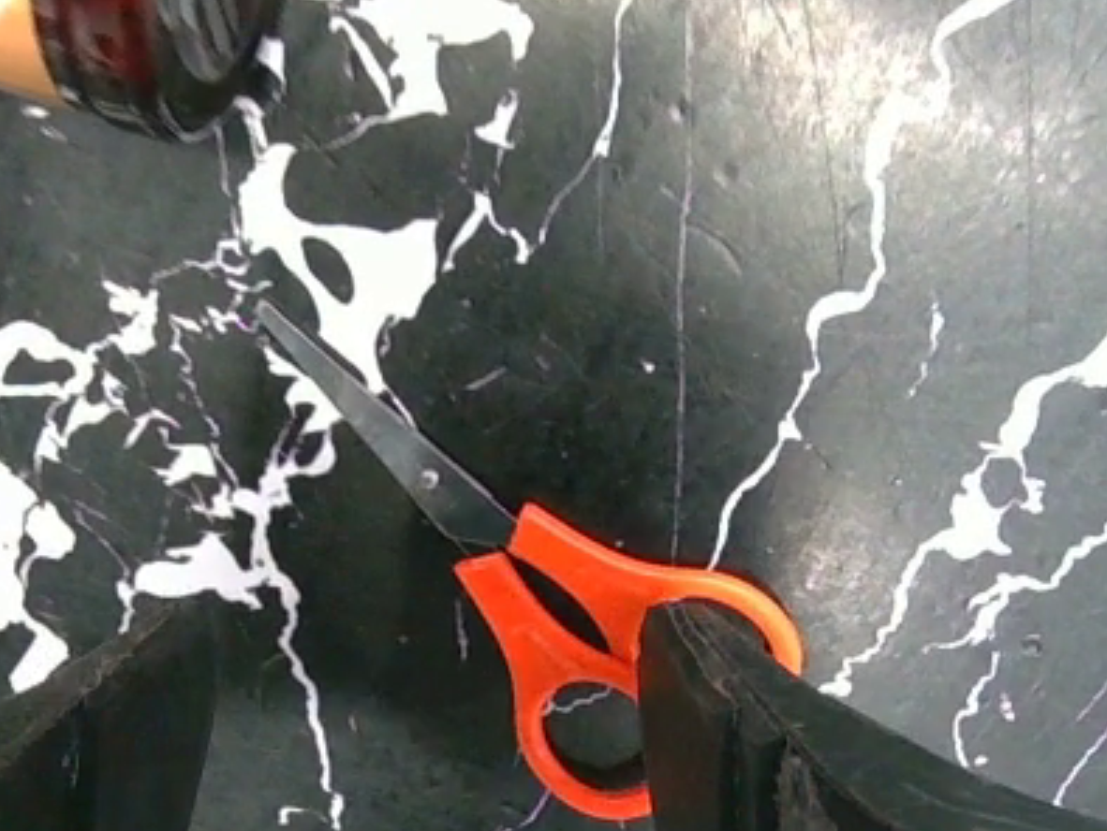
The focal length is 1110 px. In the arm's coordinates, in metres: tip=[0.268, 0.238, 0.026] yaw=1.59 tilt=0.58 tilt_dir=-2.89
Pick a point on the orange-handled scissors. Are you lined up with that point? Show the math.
Orange-handled scissors: pixel (611, 585)
Where the gripper would land: (439, 586)
Gap right in the image: about 0.025 m
Gap up in the image: about 0.004 m
Image right, in the arm's axes = (cos(yaw), sin(yaw)) = (cos(1.59), sin(1.59)) = (-0.019, 1.000)
Image up, in the arm's axes = (-sin(yaw), cos(yaw)) = (-1.000, -0.019)
Move = gap right * image right + gap up * image up = 0.025 * (-0.019, 1.000) + 0.004 * (-1.000, -0.019) = (-0.004, 0.025) m
New position = tip + move = (0.268, 0.238) + (-0.004, 0.025) = (0.264, 0.263) m
Distance to move = sqrt((-0.004)^2 + 0.025^2) = 0.025 m
Lined up (within 0.02 m)? 0.025 >= 0.02, so no
